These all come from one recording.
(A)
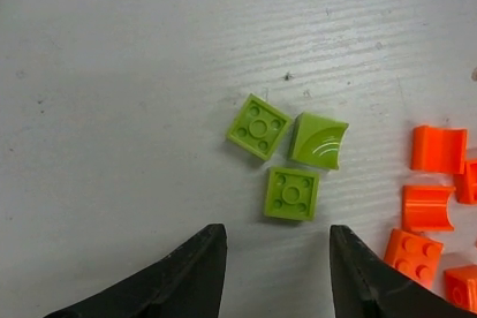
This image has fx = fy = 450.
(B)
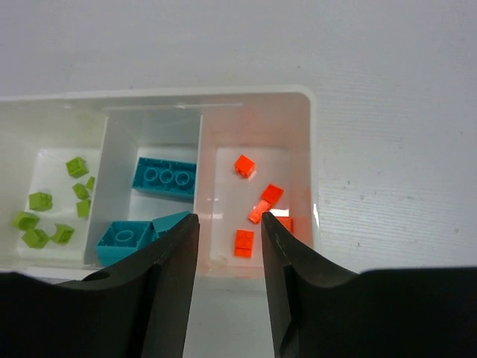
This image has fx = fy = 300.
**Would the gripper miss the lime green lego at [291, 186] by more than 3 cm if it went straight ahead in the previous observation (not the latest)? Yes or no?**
No.

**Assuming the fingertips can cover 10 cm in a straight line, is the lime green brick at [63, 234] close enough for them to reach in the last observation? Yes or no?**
No.

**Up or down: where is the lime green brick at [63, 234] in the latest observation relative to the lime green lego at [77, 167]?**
Down.

